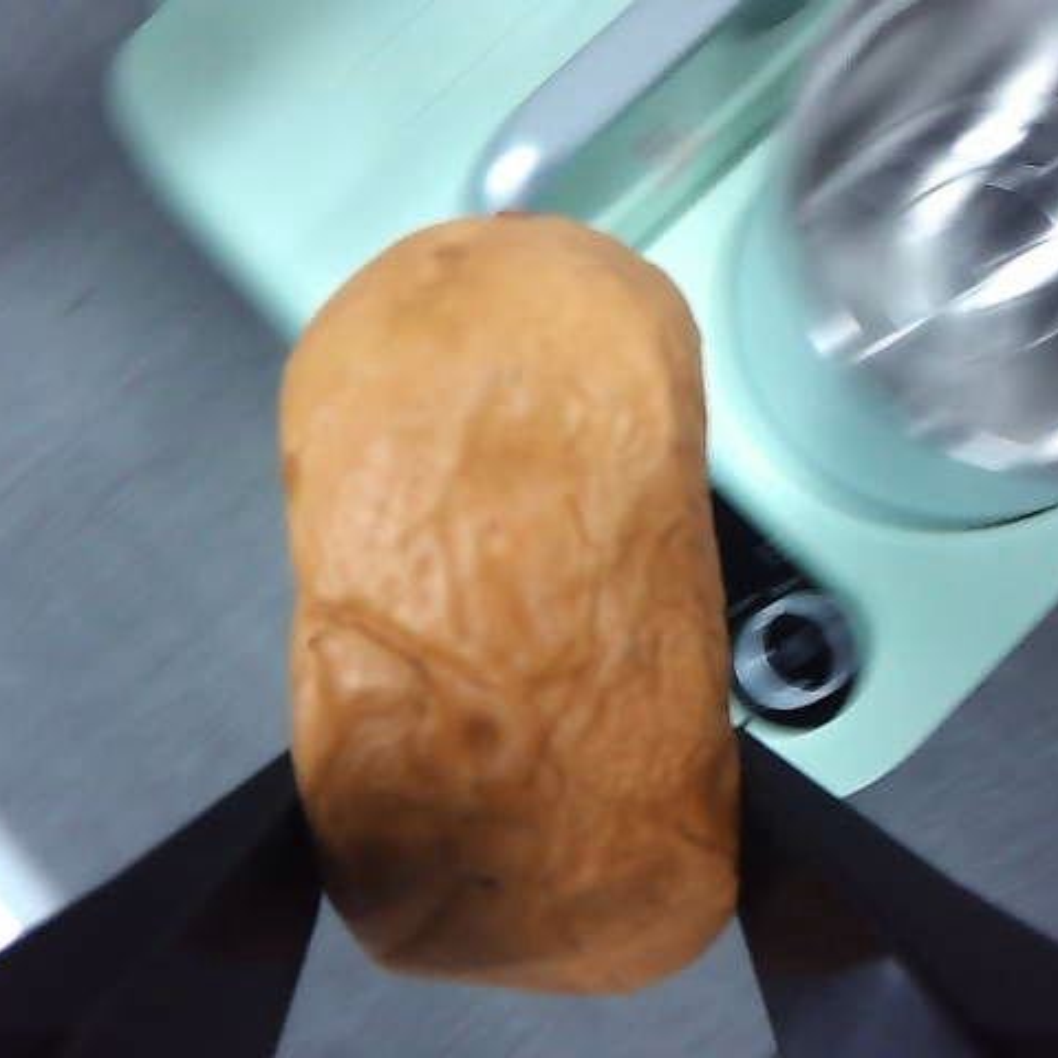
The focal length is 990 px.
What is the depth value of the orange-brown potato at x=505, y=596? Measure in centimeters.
Depth: 9.5 cm.

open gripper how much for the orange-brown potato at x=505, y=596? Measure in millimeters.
That'd be about 45 mm.

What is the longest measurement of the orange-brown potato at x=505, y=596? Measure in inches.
I make the orange-brown potato at x=505, y=596 about 3.2 in.

